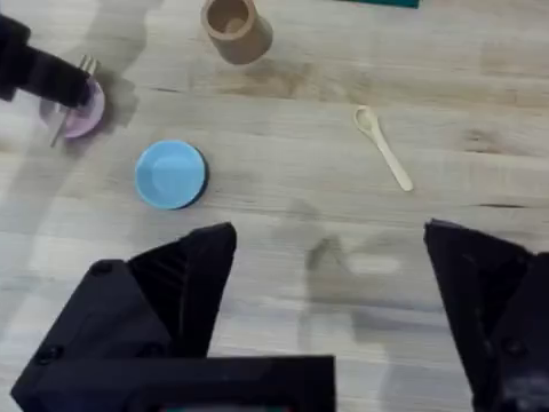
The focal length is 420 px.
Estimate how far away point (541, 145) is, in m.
0.468
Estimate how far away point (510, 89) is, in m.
0.478
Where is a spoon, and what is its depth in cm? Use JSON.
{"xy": [364, 118], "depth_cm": 47.6}
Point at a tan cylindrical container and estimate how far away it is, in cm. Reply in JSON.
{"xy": [239, 30], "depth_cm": 43.5}
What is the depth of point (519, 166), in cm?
46.6
